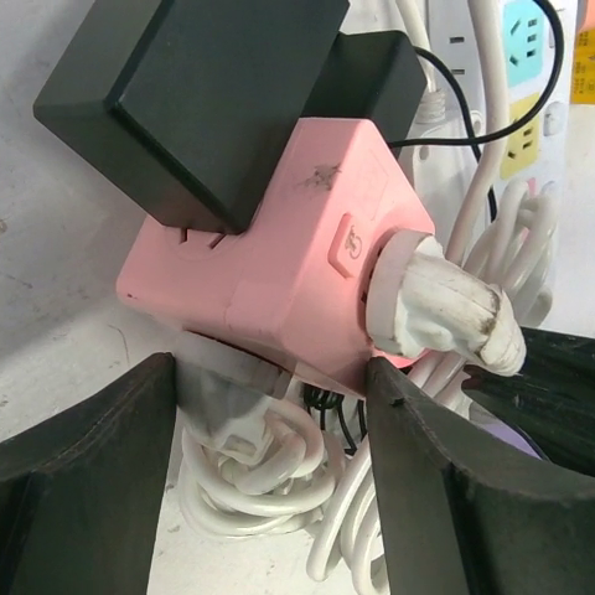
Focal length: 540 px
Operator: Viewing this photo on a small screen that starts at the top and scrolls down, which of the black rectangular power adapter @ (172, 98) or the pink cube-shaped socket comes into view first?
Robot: the black rectangular power adapter
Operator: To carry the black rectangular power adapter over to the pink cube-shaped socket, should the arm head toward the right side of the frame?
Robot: yes
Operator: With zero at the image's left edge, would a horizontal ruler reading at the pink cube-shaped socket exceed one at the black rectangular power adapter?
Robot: yes
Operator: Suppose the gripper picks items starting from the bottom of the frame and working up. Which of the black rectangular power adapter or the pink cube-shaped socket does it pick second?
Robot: the black rectangular power adapter
